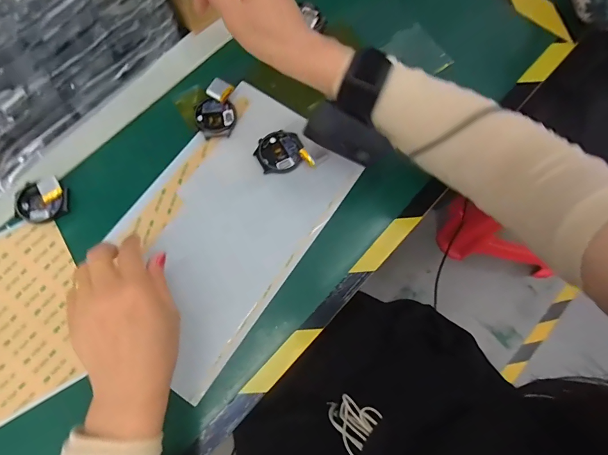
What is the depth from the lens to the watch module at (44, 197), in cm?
37.9
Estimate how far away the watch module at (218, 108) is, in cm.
40.9
